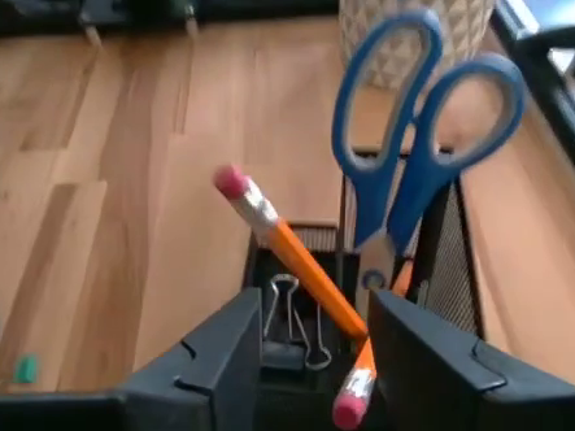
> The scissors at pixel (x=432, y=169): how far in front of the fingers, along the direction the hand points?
80 millimeters.
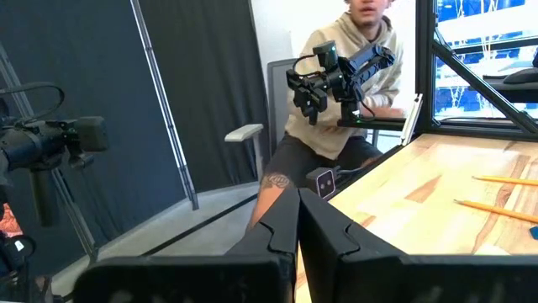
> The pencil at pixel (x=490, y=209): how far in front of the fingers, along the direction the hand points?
237 millimeters.
